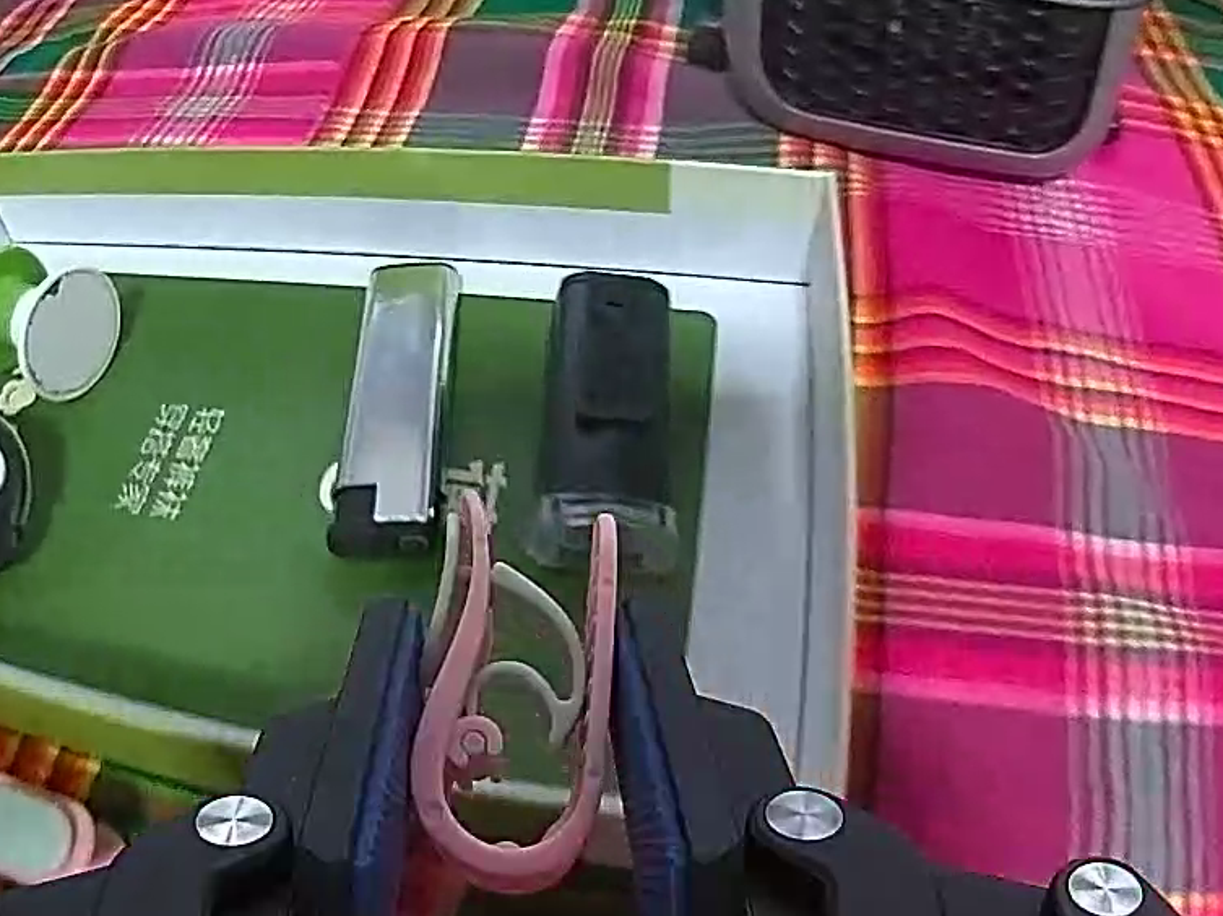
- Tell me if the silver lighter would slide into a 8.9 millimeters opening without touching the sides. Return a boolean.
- false
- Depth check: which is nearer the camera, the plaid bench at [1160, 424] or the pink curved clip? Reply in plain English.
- It looks like the pink curved clip is nearer.
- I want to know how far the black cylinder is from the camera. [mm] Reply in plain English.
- Depth: 188 millimeters.
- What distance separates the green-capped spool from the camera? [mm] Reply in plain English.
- The camera is 216 millimeters from the green-capped spool.
